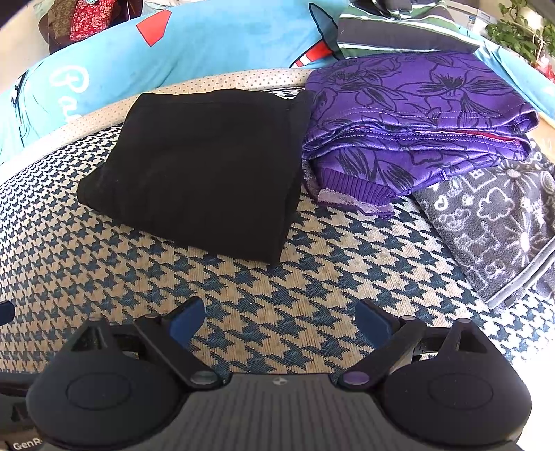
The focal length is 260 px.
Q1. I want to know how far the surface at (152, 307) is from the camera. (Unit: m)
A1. Around 0.185 m.

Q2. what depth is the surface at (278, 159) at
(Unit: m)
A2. Its depth is about 0.206 m.

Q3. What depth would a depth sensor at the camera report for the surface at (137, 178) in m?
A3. 0.205 m.

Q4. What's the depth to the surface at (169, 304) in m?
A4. 0.187 m.

